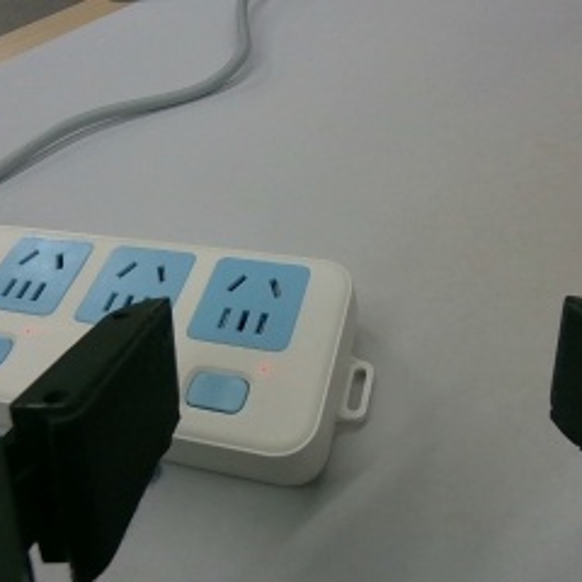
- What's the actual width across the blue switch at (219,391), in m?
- I'd estimate 0.011 m.
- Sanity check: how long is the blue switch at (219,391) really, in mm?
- close to 18 mm
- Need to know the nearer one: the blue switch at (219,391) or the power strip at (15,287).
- Should be the blue switch.
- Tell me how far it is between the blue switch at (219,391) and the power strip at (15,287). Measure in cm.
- About 9.3 cm, straight-line.
